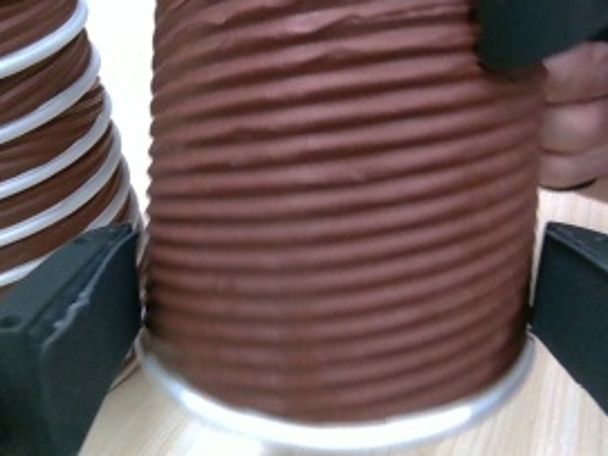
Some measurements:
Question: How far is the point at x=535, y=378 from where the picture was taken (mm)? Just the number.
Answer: 202

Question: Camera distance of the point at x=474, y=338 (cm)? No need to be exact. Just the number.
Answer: 8

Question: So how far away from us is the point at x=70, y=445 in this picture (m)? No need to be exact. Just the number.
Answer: 0.07

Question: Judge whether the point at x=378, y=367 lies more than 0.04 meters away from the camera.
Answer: yes

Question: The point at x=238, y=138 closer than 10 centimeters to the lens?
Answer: yes

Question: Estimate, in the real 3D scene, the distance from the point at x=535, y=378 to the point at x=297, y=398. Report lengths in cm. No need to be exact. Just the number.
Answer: 16

